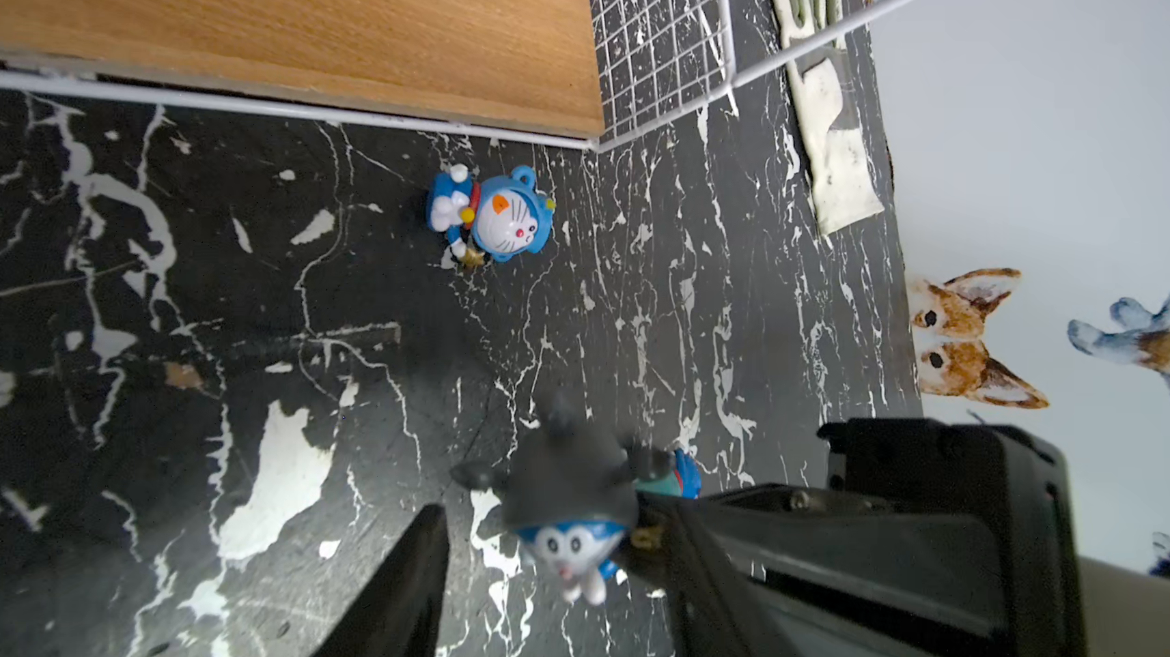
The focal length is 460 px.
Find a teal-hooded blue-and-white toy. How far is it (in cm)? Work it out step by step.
Pixel: (492, 216)
Opposite edges: (427, 214), (551, 217)
Size in pixels = √((551 - 427)² + (217 - 214)²) = 124 px
True size ≈ 4.6 cm
Distance from the camera = focal length · true size / size in pixels = 460 · 4.6 / 124 = 17.1 cm
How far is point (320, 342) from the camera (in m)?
0.150
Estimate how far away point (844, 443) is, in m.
0.148
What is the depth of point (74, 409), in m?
0.114
